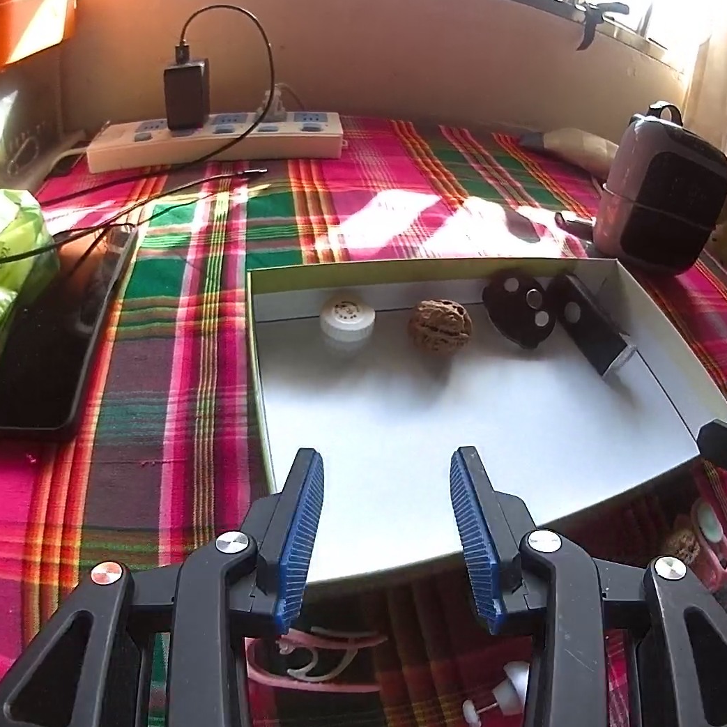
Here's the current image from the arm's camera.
Any idea how far the black phone located at (52, 337) is from the white plug located at (498, 693), in meters?
0.263 m
Any idea how far the small white cap located at (346, 316) is from the shallow white tray located at (456, 421), in meters?
0.073 m
Depth to the shallow white tray, please. Report lengths in meters.
0.199 m
I need the width of the walnut. Report lengths in meters.
0.032 m
